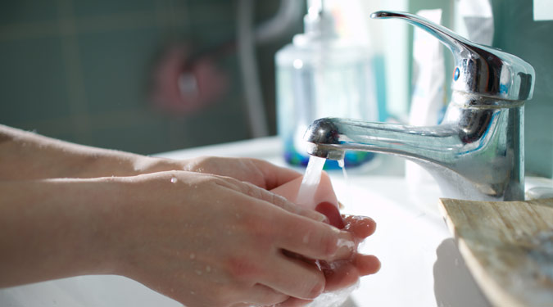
Seen from the camera, the chrome faucet at column 463, row 128 lies at a depth of 54 cm.
The depth at the faucet lever handle at column 477, row 63 is 52 cm.
Pixel column 380, row 1 appears at a camera distance of 80 cm.
The z-distance from the camera to pixel column 461, row 213 is 48 cm.
Of pixel column 500, row 7 and pixel column 242, row 239, the more remote from the camera is pixel column 500, row 7.
Between pixel column 242, row 239 and the chrome faucet at column 463, row 128, the distance is 18 cm.
